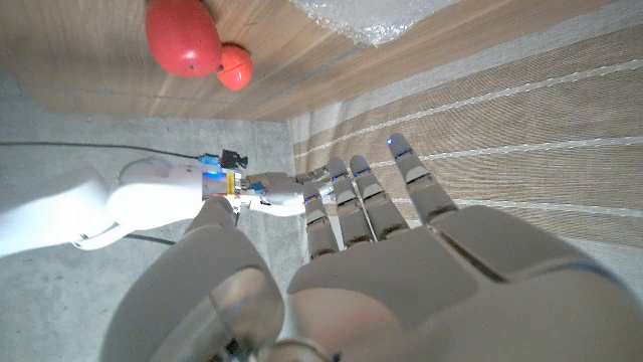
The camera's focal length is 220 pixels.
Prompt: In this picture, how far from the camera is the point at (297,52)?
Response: 0.408 m.

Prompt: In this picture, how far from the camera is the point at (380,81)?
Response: 0.625 m.

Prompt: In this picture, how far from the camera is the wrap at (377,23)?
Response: 0.322 m.

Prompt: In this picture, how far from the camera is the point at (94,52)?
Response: 0.336 m.

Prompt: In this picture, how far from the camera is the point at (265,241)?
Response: 1.022 m.

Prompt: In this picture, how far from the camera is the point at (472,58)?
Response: 0.501 m.

